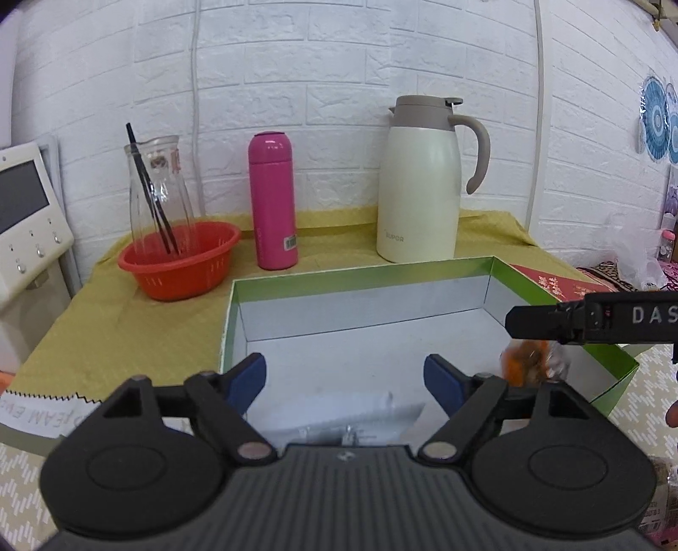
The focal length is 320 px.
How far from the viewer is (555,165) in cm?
57.1

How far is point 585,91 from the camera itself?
19.55 inches

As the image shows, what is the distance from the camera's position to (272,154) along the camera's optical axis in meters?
0.386

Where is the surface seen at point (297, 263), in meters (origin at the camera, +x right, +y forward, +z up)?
(-0.078, 0.473, 0.027)

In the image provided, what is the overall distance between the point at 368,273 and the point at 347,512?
0.834 feet

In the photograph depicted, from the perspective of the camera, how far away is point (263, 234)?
1.415 feet

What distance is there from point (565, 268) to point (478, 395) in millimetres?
528

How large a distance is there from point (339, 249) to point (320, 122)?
210mm

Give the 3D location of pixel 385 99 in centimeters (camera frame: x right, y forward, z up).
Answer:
(5.9, 45.8, 30.0)

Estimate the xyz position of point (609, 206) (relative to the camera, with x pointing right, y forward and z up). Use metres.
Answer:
(0.751, 0.662, 0.216)

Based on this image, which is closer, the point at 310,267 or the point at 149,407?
the point at 149,407

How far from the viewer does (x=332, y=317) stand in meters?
0.302

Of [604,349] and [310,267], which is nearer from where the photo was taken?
[604,349]

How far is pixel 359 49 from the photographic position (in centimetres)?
40.9

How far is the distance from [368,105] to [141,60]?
0.396 m

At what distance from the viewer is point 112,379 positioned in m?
0.227

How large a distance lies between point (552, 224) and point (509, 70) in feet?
1.223

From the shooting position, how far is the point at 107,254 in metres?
0.447

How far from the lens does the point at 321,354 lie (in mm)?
282

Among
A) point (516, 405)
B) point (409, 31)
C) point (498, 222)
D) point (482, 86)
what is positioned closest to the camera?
point (516, 405)

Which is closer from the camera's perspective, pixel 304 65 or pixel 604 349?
pixel 604 349

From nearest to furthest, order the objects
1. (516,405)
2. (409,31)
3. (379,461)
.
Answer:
1. (379,461)
2. (516,405)
3. (409,31)

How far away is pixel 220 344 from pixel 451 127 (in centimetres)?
40.9
